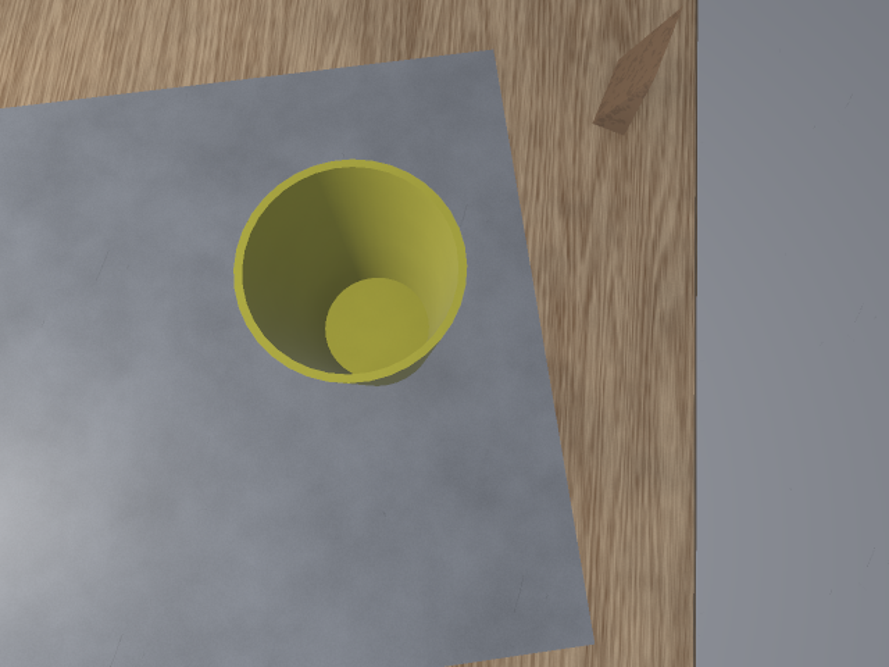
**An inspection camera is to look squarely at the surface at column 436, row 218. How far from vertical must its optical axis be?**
About 82 degrees.

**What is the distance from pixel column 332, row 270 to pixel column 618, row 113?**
About 0.168 meters.

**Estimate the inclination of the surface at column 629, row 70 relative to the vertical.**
About 19 degrees.

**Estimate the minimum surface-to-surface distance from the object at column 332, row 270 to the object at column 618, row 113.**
About 0.132 meters.

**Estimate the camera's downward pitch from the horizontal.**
About 78 degrees.

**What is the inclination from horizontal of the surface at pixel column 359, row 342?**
About 0 degrees.

